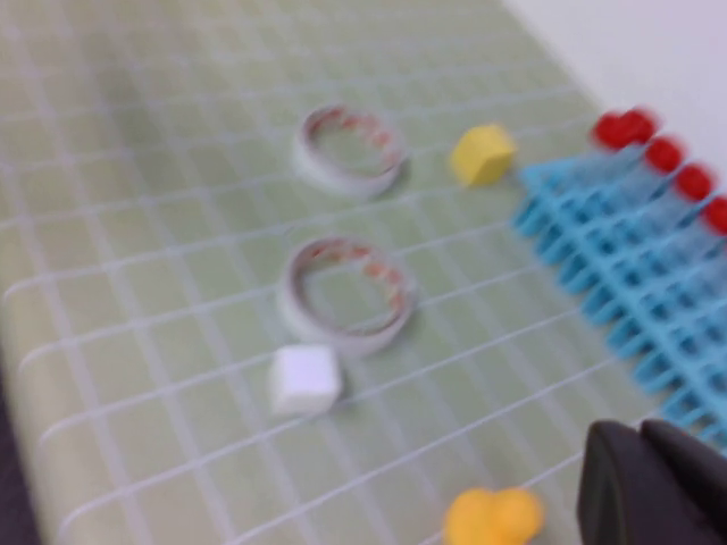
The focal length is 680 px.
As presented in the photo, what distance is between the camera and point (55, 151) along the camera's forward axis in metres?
0.490

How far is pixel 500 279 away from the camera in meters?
0.554

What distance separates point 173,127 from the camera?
541 mm

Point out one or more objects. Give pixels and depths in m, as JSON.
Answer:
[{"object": "duck", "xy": [491, 519], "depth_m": 0.388}]

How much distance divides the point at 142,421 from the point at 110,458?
0.026 m

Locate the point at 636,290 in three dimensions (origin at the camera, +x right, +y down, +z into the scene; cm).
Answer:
(21.2, 0.7, 52.1)

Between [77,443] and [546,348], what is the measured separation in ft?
1.098

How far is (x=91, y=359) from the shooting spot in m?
0.407

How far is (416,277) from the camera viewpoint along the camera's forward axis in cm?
52.6

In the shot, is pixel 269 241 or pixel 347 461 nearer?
pixel 347 461

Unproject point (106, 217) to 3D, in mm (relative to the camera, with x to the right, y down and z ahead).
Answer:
(-170, -43, 472)

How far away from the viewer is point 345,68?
65.8 cm

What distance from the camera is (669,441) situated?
0.339 ft

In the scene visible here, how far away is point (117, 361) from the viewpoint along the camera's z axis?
411mm

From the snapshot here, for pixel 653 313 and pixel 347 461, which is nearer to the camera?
pixel 347 461

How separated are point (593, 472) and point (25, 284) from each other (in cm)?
39.8

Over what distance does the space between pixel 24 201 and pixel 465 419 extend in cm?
32.7

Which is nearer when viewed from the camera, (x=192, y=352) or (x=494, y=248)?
(x=192, y=352)
